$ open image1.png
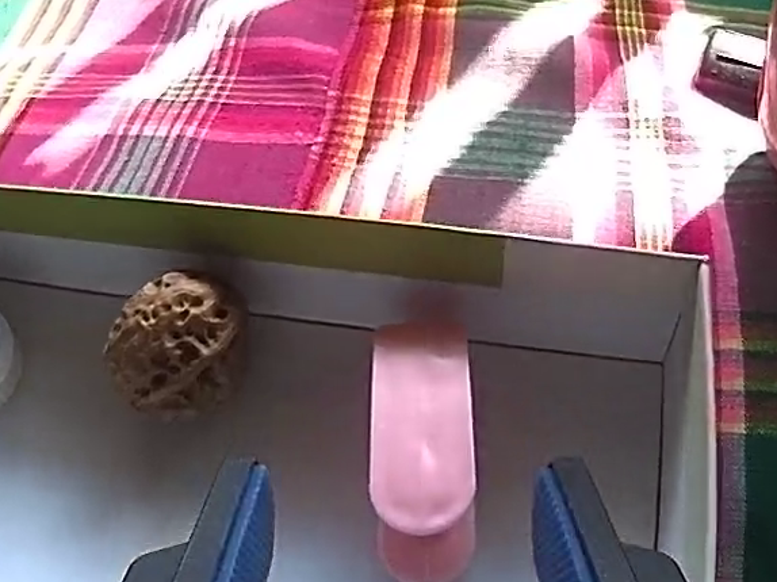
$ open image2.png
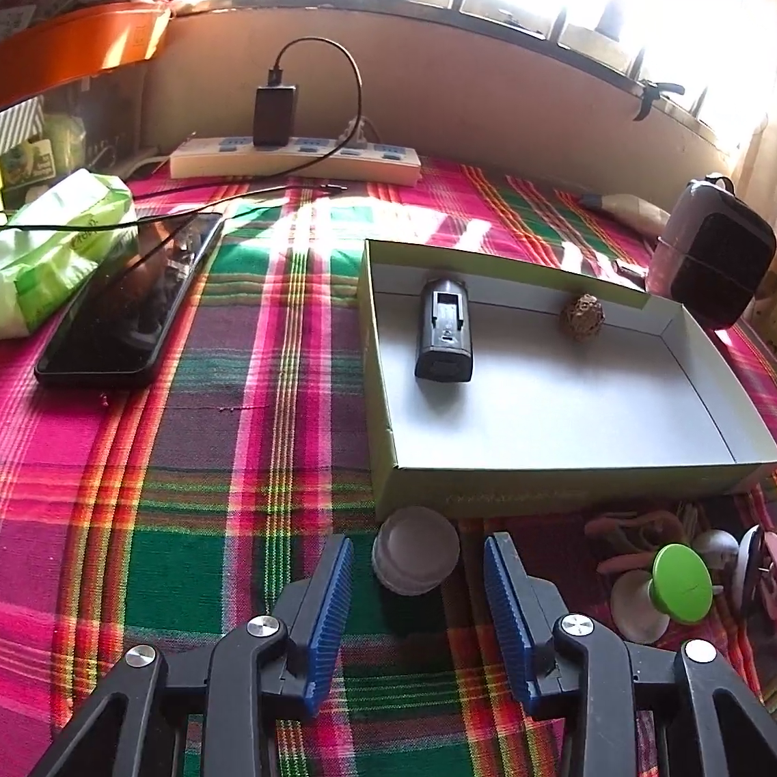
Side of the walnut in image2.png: right.
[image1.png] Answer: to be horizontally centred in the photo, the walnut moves right.
